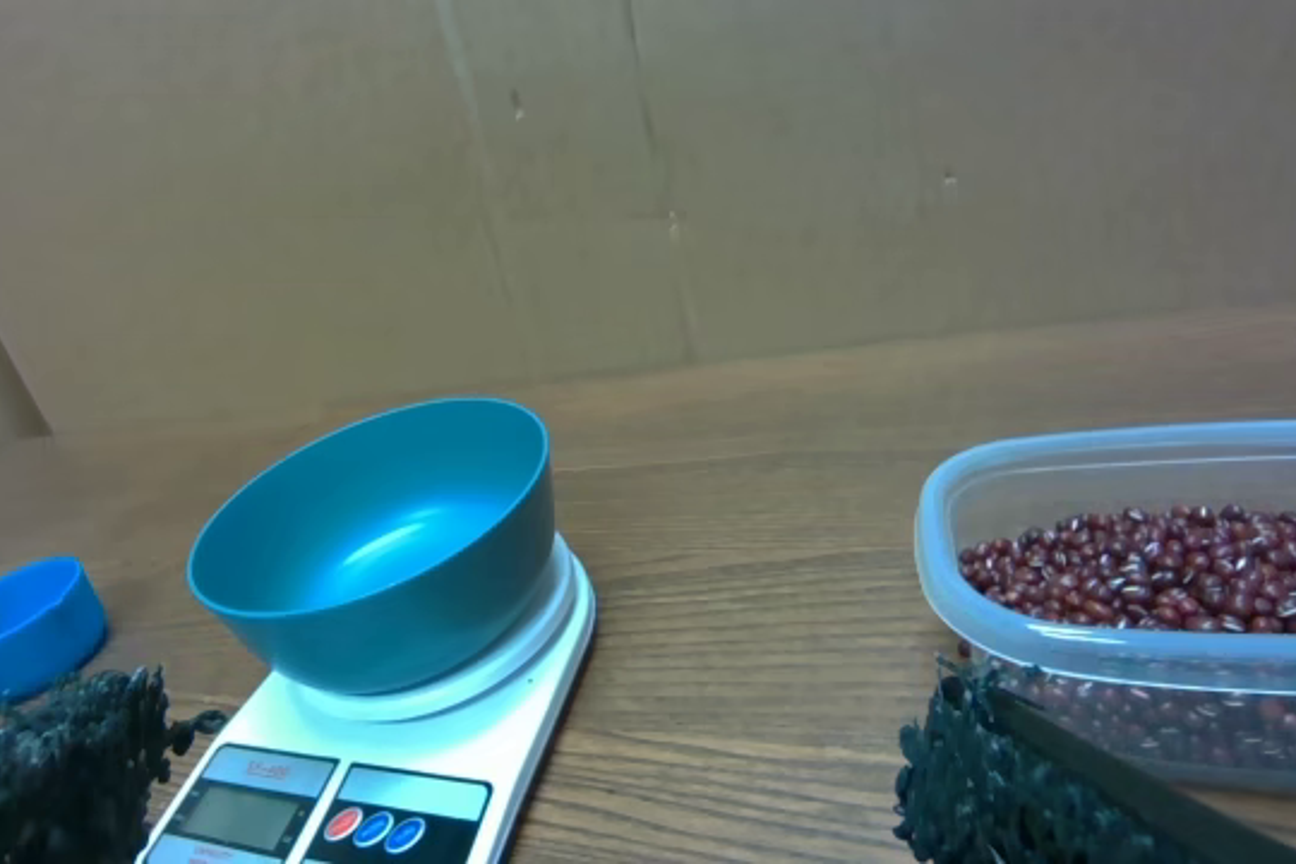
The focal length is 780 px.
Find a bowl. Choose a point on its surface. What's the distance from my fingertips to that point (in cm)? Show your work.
Where the fingertips would meet: at (546, 714), depth ~ 9.5 cm
Bowl: at (370, 555), depth ~ 41.8 cm
Forward = object depth - fingertip depth = 41.8 - 9.5 = 32.3 cm
Right of the fingertips ~ -9.5 cm
Down from the fingertips ~ 3.3 cm
Total distance = sqrt(forward**2 + right**2 + down**2) = sqrt(32.3**2 + (-9.5)**2 + 3.3**2) = 33.8 cm
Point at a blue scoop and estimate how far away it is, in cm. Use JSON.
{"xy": [18, 634], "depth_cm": 44.1}
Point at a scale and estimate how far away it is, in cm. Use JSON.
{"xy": [339, 778], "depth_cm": 31.5}
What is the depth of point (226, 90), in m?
0.666
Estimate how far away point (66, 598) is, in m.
0.460
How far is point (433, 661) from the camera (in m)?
0.307
